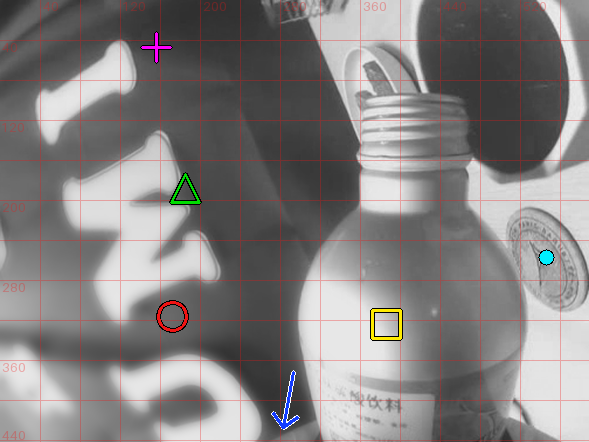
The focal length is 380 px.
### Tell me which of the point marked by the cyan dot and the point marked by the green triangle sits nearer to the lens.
The point marked by the cyan dot

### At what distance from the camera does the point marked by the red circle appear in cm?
72.2 cm

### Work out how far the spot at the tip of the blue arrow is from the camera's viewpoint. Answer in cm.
69.6 cm

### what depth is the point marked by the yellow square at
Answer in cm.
7.7 cm

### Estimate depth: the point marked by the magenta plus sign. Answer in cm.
74.6 cm

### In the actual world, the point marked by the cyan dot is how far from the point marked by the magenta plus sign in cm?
87.5 cm

